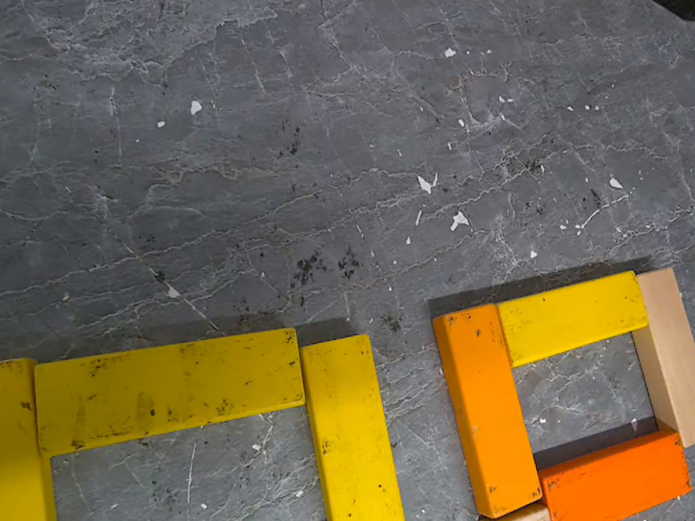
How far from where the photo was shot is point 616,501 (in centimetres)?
22.7

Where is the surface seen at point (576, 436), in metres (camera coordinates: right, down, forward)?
(0.119, 0.086, 0.246)

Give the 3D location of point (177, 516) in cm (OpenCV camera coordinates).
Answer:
(-6.4, 9.2, 19.4)

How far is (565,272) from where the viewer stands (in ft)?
0.876

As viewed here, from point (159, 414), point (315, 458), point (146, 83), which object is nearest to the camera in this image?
point (159, 414)

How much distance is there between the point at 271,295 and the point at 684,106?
0.299m

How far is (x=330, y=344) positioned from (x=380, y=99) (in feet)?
0.405

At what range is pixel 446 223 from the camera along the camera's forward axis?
0.835 ft

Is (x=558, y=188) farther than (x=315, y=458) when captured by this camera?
Yes

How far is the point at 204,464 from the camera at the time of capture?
20.1 centimetres

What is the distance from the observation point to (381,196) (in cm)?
24.9

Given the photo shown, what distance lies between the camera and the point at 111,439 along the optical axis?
182mm

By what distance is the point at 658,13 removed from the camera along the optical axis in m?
0.338

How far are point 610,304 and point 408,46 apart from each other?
16.7cm

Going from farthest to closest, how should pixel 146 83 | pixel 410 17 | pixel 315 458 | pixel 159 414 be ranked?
pixel 410 17
pixel 146 83
pixel 315 458
pixel 159 414

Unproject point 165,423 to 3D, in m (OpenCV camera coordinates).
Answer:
(-0.065, 0.056, 0.188)

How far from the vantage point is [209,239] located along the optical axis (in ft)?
0.731

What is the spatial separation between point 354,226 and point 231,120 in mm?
70

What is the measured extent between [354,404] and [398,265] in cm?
6.8

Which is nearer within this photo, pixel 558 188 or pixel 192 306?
pixel 192 306

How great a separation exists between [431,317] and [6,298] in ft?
0.560

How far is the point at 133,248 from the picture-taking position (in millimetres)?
214

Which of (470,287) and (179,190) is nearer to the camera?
(179,190)
